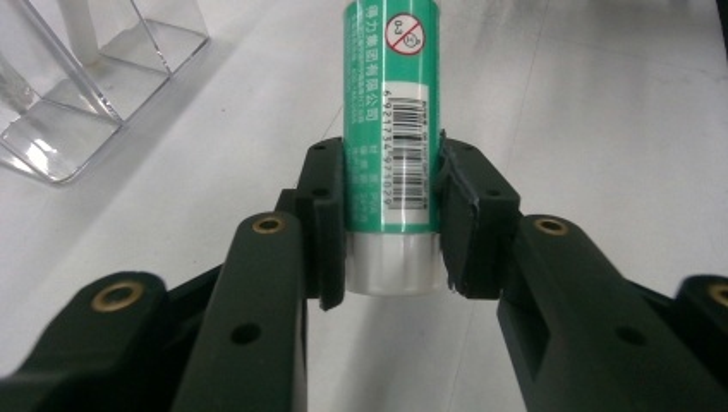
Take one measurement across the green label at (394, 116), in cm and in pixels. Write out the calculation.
Actual size ≈ 2.2 cm
Edge pixels: (345, 116), (436, 116)
Apparent size = 436 - 345 = 91 px
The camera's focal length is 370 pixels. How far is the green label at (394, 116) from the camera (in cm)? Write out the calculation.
Distance from the camera = focal length · actual size / apparent size = 370 · 2.2 / 91 = 8.9 cm
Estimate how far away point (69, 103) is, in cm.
20.3
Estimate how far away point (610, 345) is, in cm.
4.8
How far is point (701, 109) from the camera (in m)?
0.20
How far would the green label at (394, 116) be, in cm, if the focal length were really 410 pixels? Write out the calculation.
Distance from the camera = focal length · actual size / apparent size = 410 · 2.2 / 91 = 9.9 cm
